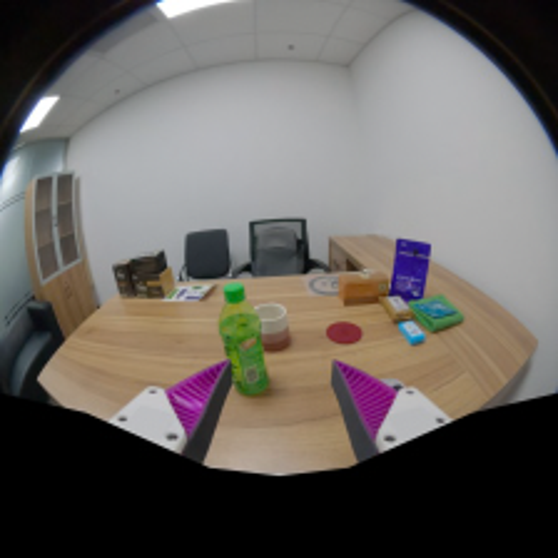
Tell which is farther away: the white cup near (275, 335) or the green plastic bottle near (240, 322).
white cup

